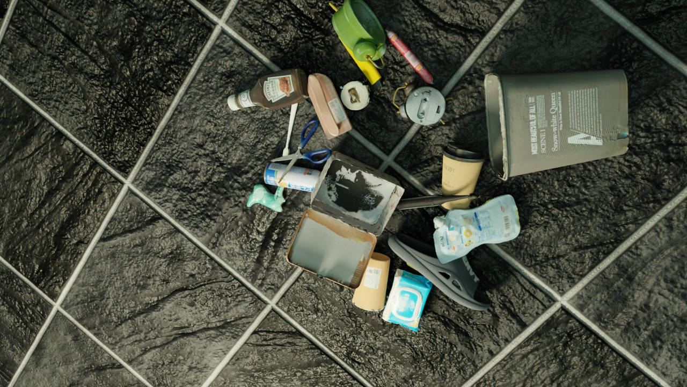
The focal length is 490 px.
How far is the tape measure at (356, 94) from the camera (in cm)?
108.5
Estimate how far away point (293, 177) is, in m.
1.13
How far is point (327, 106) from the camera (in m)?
1.05
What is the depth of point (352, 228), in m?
1.04
